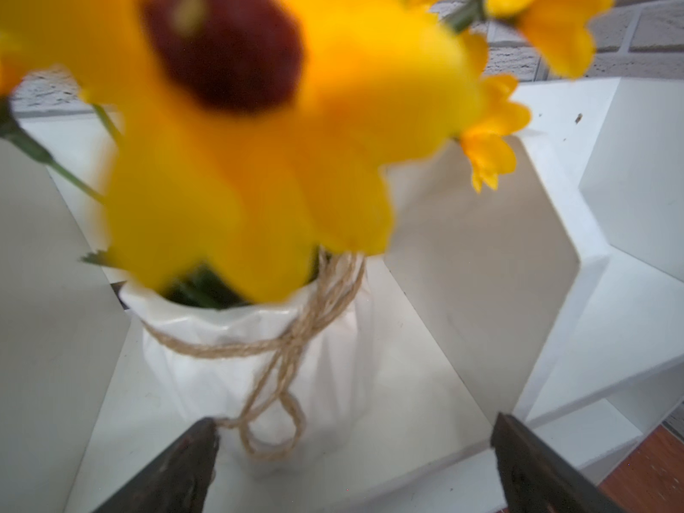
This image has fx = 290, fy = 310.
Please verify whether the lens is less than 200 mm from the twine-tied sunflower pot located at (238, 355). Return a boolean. True
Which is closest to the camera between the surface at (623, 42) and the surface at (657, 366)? surface at (657, 366)
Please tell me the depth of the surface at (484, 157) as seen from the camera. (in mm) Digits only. 109
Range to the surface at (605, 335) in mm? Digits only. 164
